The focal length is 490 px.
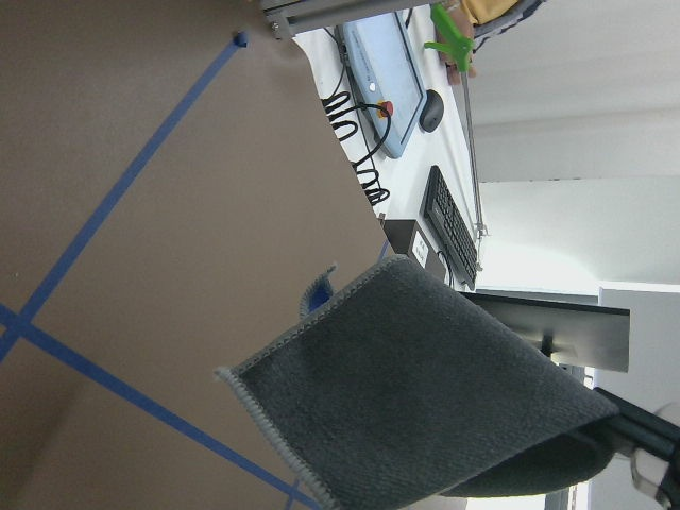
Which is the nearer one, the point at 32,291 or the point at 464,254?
the point at 32,291

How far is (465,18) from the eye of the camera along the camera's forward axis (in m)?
1.24

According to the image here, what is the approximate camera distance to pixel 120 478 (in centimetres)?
39.6

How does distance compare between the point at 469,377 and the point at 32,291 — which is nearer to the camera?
the point at 469,377

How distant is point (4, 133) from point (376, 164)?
737 millimetres

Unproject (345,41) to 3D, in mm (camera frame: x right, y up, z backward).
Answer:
(9, 360, -823)

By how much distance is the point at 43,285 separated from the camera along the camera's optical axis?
0.34 metres

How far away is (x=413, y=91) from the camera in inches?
41.51

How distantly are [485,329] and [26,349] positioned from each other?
297mm

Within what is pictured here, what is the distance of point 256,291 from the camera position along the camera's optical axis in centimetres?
53.3

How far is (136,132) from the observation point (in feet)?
1.30

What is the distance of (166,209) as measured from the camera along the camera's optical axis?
0.43 meters

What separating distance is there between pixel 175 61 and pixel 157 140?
7.3 cm

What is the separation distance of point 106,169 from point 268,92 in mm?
217

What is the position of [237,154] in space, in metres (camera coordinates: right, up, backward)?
(-0.104, 0.104, -0.498)

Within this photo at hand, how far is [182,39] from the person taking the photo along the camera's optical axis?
43.1cm

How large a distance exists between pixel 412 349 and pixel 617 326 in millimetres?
772

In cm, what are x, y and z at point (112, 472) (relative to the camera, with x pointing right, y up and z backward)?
(-18.0, -16.9, -38.9)

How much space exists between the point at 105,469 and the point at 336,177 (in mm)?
428

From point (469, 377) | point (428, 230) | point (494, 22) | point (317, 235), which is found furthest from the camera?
point (494, 22)

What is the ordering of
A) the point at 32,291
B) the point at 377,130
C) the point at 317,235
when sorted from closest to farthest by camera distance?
the point at 32,291 < the point at 317,235 < the point at 377,130

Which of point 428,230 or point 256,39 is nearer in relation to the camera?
point 256,39

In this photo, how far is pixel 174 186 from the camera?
1.421 ft
